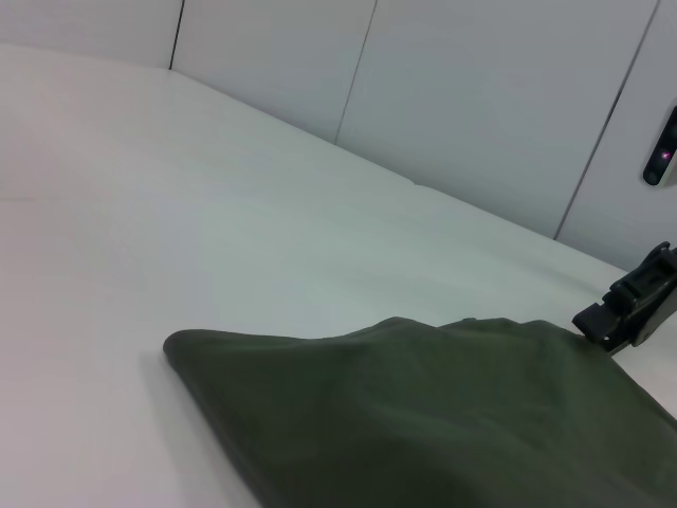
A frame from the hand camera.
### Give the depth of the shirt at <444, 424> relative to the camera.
33.4 centimetres.

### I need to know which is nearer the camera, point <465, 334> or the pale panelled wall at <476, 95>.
Point <465, 334>.

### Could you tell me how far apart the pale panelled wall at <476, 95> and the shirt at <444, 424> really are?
71.4 centimetres.

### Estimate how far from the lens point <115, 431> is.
27.2 centimetres.

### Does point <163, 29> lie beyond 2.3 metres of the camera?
No.

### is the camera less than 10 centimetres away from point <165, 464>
No.

